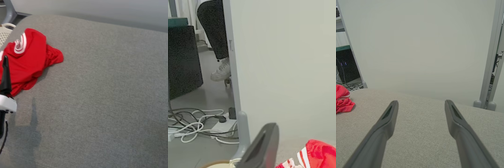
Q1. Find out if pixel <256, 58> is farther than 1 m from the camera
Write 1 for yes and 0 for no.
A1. 0

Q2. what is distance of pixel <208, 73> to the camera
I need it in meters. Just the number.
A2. 2.500

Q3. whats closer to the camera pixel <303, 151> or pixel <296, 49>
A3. pixel <303, 151>

